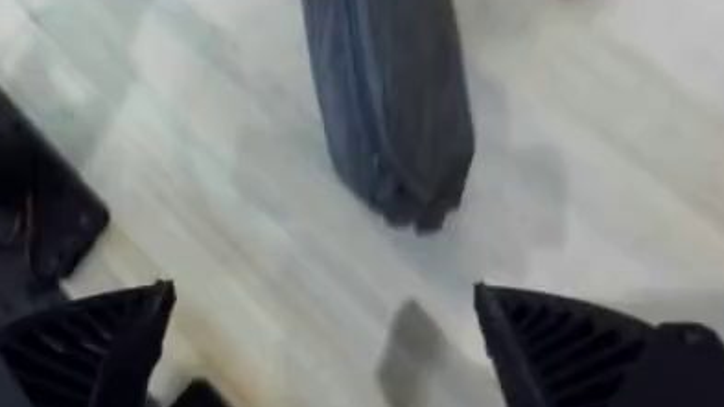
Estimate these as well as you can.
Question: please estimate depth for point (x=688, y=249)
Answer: 34.7 cm.

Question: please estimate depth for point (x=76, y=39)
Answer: 49.5 cm.

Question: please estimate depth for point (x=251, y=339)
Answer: 42.7 cm.

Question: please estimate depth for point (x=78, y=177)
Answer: 48.4 cm.

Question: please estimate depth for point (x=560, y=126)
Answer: 37.3 cm.

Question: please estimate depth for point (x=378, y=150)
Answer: 32.4 cm.

